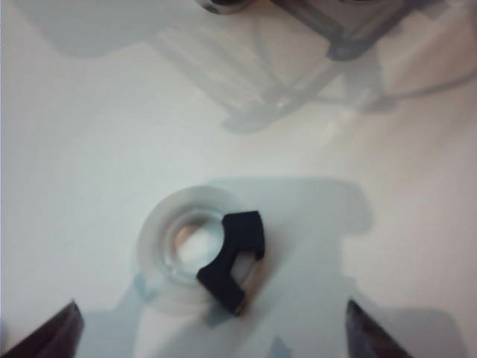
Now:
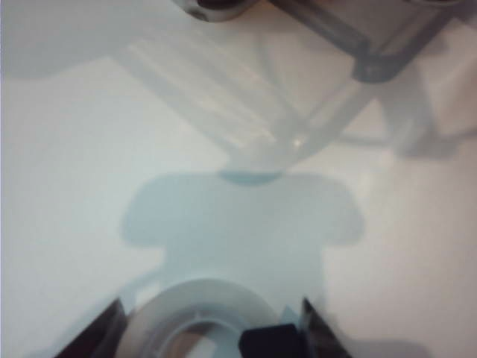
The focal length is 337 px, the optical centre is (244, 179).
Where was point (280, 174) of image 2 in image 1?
[266, 126]
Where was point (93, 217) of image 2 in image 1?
[134, 151]
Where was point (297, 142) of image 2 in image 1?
[280, 104]
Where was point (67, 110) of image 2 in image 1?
[115, 79]
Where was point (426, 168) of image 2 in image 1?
[376, 123]
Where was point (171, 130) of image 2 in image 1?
[188, 94]
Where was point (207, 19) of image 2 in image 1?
[218, 12]
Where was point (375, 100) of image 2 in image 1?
[343, 73]
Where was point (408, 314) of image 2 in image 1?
[350, 220]
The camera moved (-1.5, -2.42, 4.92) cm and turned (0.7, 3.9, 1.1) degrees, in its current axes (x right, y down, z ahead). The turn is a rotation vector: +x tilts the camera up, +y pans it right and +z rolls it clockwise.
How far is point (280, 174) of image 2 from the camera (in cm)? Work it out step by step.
Match in image 1: (266, 126)
Lens distortion: small
With the camera's turn undone = (266, 126) rotated by (-0.7, -3.9, -1.1) degrees = (242, 130)
Shift in y = 130 − 174 = -44 px
Pixels from centre = 130 − 179 = -49 px
Depth = (focal length × move down − pixels from centre × move ahead) / shift = (337 × (-2.42) − (-49) × 4.92) / (-44) = (-815.54 − (-241.08)) / (-44) = -574.46 / (-44) = 13.1 cm
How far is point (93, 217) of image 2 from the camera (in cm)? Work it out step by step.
Match in image 1: (134, 151)
Lens distortion: small
With the camera's turn undone = (134, 151) rotated by (-0.7, -3.9, -1.1) degrees = (108, 157)
Shift in y = 157 − 217 = -60 px
Pixels from centre = 157 − 179 = -22 px
Depth = (focal length × move down − pixels from centre × move ahead) / shift = (337 × (-2.42) − (-22) × 4.92) / (-60) = (-815.54 − (-108.24)) / (-60) = -707.3 / (-60) = 11.8 cm
